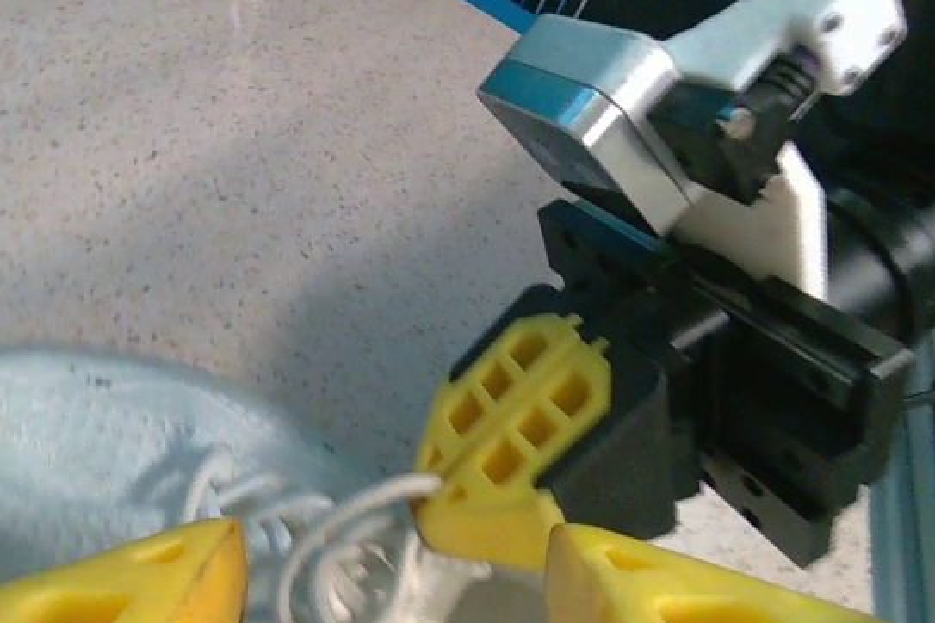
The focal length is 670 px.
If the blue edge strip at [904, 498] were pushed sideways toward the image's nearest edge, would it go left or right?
right

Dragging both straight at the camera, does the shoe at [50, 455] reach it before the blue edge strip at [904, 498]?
yes

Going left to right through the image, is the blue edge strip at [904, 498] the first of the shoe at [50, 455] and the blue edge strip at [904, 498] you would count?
no

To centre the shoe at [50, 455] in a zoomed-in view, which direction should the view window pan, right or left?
left

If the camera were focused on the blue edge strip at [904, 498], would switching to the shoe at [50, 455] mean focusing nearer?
yes

